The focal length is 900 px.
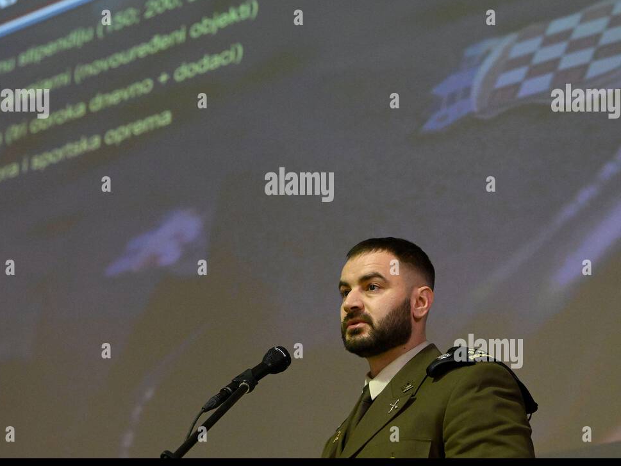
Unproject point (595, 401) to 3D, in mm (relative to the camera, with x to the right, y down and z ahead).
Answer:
(892, 527, 2831)

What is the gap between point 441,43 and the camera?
3286mm

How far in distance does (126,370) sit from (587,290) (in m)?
1.66

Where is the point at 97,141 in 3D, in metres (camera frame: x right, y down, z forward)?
(-0.87, -0.37, 3.63)

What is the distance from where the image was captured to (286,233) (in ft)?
10.8

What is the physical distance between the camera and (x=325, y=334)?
3.14 metres

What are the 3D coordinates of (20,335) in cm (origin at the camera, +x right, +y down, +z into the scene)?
(-113, 40, 350)

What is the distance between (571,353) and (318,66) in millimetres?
1410

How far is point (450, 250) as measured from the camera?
3.08m

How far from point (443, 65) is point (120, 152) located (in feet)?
4.33

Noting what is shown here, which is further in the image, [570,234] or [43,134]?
[43,134]

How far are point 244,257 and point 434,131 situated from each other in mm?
832

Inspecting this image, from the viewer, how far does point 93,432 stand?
3.28m

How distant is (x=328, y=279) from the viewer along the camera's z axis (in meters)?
3.21

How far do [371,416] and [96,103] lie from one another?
6.54ft

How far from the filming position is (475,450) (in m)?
1.84

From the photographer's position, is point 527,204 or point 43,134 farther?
point 43,134

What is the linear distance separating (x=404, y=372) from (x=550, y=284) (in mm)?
820

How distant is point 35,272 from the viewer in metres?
3.56

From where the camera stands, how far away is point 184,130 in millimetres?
3531

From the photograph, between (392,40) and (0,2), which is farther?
(0,2)
